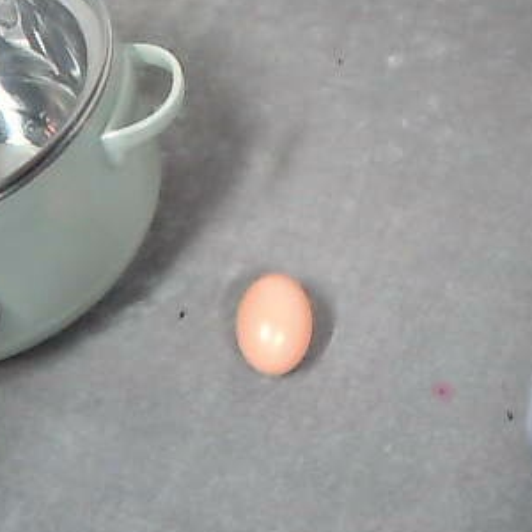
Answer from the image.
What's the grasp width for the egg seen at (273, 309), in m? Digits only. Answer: 0.041
